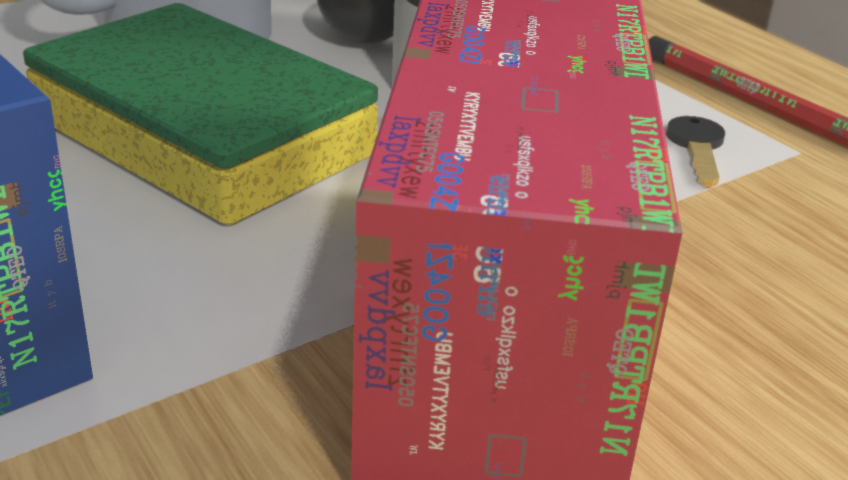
- In terms of depth, which comes first from the camera: the spot at pixel 442,235 or the sponge at pixel 206,108?
- the spot at pixel 442,235
- Let me know the depth of the spot at pixel 829,112.
- 15.5 inches
- Let me know the depth of the spot at pixel 530,350.
- 8.2 inches
- How much distance separates the camera from the key at pixel 698,144?
- 14.9 inches
- For this image, is the camera closer to the spot at pixel 548,294 or not, when compared with the spot at pixel 154,397? True or false?
- true
